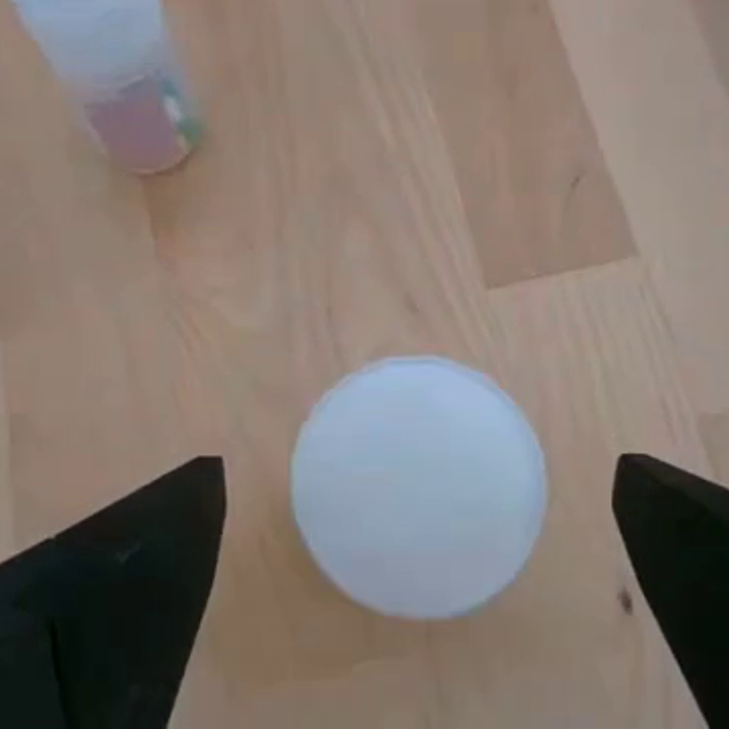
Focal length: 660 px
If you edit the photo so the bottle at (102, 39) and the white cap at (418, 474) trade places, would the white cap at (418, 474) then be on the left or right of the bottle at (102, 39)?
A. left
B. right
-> A. left
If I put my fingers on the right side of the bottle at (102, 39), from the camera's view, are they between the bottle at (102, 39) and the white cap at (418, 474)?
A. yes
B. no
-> A. yes
